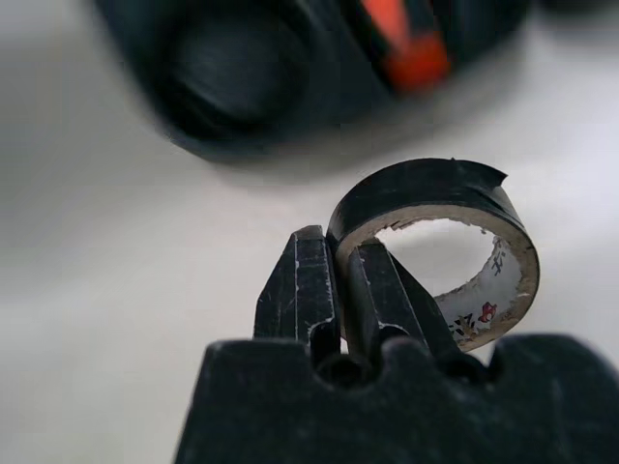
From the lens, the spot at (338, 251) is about 0.09 m away.
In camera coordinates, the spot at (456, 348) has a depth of 0.06 m.
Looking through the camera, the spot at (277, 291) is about 0.07 m away.
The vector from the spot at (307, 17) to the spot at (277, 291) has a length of 0.10 m.
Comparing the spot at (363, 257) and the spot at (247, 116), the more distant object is the spot at (247, 116).
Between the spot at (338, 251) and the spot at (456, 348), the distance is 0.03 m.
